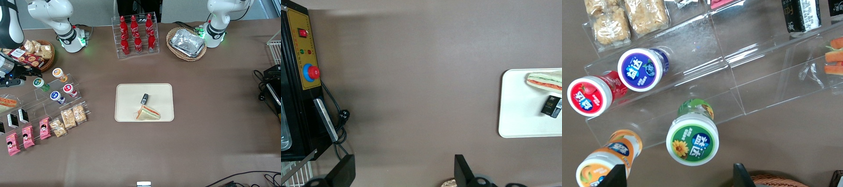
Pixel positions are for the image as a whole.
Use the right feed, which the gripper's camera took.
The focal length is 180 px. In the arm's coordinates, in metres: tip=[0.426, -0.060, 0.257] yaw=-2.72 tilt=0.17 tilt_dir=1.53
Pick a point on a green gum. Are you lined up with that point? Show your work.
Green gum: at (693, 136)
Going straight down, the gripper lands at: (685, 145)
Offset right in the picture: about 0.008 m
Offset up in the picture: about 0.010 m
Picture right, in the arm's axes = (cos(yaw), sin(yaw)) = (cos(-2.72), sin(-2.72)) = (-0.912, -0.409)
Picture up, in the arm's axes = (-sin(yaw), cos(yaw)) = (0.409, -0.912)
Move = offset right * picture right + offset up * picture up = 0.008 * (-0.912, -0.409) + 0.010 * (0.409, -0.912) = (-0.003, -0.012) m
Target = tip + move = (0.426, -0.060) + (-0.003, -0.012) = (0.423, -0.072) m
Distance to move = sqrt((-0.003)^2 + (-0.012)^2) = 0.012 m
Lined up (within 0.02 m)? 0.012 < 0.02, so yes
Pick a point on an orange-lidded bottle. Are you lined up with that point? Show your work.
Orange-lidded bottle: at (605, 165)
Going straight down, the gripper lands at: (685, 145)
Offset right in the picture: about -0.091 m
Offset up in the picture: about -0.026 m
Picture right, in the arm's axes = (cos(yaw), sin(yaw)) = (cos(-2.72), sin(-2.72)) = (-0.912, -0.409)
Picture up, in the arm's axes = (-sin(yaw), cos(yaw)) = (0.409, -0.912)
Move = offset right * picture right + offset up * picture up = -0.091 * (-0.912, -0.409) + (-0.026) * (0.409, -0.912) = (0.072, 0.061) m
Target = tip + move = (0.426, -0.060) + (0.072, 0.061) = (0.498, 0.001) m
Distance to move = sqrt(0.072^2 + 0.061^2) = 0.094 m
Lined up (within 0.02 m)? 0.094 >= 0.02, so no
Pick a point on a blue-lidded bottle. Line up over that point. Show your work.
Blue-lidded bottle: at (641, 68)
Going straight down, the gripper lands at: (685, 145)
Offset right in the picture: about -0.060 m
Offset up in the picture: about 0.074 m
Picture right, in the arm's axes = (cos(yaw), sin(yaw)) = (cos(-2.72), sin(-2.72)) = (-0.912, -0.409)
Picture up, in the arm's axes = (-sin(yaw), cos(yaw)) = (0.409, -0.912)
Move = offset right * picture right + offset up * picture up = -0.060 * (-0.912, -0.409) + 0.074 * (0.409, -0.912) = (0.085, -0.043) m
Target = tip + move = (0.426, -0.060) + (0.085, -0.043) = (0.511, -0.103) m
Distance to move = sqrt(0.085^2 + (-0.043)^2) = 0.095 m
Lined up already (within 0.02 m)? 0.095 >= 0.02, so no
